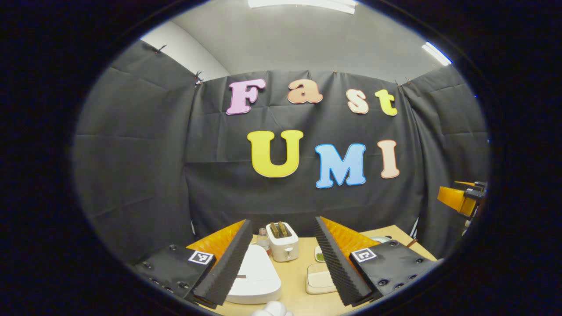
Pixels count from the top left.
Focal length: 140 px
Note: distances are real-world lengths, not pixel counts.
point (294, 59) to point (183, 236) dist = 3552 mm
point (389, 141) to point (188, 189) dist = 1644 mm
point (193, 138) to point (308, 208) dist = 1066 mm
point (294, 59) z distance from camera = 2202 mm
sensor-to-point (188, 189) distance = 915 mm
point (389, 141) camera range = 847 mm
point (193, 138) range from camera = 954 mm
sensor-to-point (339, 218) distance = 870 mm
